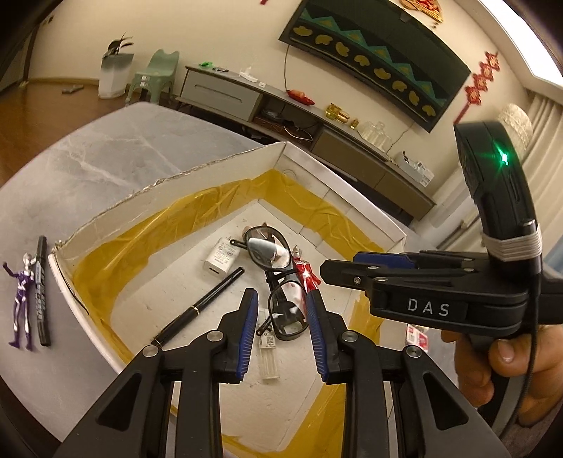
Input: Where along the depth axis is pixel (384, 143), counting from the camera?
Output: 1538 mm
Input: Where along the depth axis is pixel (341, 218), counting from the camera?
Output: 310 mm
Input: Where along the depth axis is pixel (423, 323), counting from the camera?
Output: 78 mm
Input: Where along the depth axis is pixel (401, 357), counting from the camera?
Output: 65 mm
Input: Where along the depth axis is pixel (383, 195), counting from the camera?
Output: 1588 mm
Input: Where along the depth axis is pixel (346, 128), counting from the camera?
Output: 1432 mm
